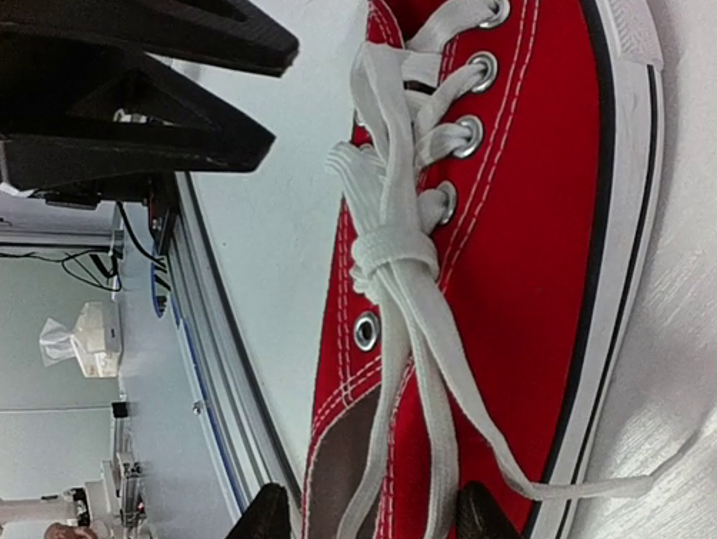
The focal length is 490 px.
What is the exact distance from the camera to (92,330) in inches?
29.75

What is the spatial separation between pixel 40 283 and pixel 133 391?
1.087 meters

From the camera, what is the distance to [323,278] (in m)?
0.245

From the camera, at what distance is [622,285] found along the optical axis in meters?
0.103

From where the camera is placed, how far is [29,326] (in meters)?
1.446

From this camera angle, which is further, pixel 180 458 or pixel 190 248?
pixel 180 458

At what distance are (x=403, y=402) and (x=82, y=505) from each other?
3.424 feet

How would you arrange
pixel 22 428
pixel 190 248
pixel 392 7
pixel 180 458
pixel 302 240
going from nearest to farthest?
pixel 392 7 < pixel 302 240 < pixel 190 248 < pixel 180 458 < pixel 22 428

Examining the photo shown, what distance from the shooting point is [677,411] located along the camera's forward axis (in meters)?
0.102

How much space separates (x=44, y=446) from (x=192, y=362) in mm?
1589

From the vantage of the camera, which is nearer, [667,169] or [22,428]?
[667,169]

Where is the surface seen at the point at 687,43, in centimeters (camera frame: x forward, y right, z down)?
(9.7, 8.4, -5.7)

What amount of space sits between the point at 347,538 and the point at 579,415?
0.205 ft

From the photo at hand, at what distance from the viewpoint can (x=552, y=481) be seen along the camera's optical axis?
0.350ft

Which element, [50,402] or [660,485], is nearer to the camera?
[660,485]

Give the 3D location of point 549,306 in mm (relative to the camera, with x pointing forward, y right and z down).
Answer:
(98, 40, 8)

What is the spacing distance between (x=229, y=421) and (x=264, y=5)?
301 mm

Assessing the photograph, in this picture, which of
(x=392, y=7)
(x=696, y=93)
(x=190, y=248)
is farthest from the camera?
(x=190, y=248)

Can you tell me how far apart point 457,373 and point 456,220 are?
0.032 metres

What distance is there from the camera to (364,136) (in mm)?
131

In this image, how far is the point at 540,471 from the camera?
0.104m

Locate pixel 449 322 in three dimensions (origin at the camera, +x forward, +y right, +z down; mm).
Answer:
(97, 18, 11)

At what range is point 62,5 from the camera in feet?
0.280
